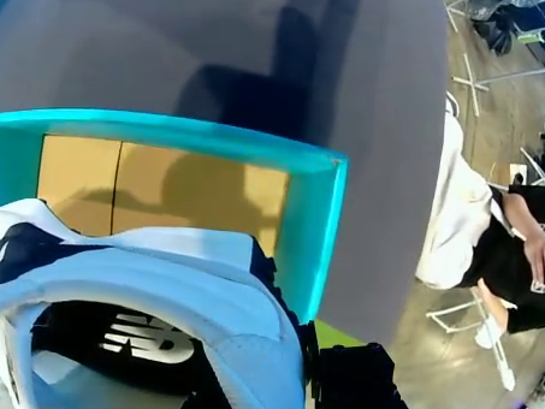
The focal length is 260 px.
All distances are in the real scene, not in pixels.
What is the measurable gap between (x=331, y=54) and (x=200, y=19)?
0.184m

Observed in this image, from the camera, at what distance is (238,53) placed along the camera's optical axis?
0.279 meters

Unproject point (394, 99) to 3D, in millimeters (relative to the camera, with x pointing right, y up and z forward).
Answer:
(172, 157, 318)

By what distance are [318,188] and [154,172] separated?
193mm

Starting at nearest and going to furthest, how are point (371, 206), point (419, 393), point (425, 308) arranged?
1. point (371, 206)
2. point (425, 308)
3. point (419, 393)

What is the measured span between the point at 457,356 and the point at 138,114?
2684 mm

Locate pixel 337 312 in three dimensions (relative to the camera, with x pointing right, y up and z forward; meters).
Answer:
(0.094, -0.157, 0.340)

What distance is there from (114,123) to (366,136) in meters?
0.292

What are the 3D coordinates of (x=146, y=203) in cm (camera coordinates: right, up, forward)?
(-15.1, 0.3, 27.8)

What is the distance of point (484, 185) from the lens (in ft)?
1.944

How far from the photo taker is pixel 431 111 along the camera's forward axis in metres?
0.331

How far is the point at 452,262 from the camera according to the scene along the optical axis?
0.362m

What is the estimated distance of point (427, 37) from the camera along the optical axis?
1.037ft

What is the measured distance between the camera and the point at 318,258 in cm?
17.7

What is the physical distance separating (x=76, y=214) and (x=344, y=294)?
38.9cm

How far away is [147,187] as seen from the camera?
277 mm

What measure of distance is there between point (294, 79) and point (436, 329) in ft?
6.329

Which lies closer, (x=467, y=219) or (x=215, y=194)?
(x=215, y=194)

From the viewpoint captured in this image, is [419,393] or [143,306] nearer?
[143,306]

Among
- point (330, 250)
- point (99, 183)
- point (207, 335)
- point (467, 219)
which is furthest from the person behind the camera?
point (467, 219)

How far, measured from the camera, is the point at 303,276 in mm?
201

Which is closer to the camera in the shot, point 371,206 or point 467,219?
point 371,206

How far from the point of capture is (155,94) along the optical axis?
0.884 ft
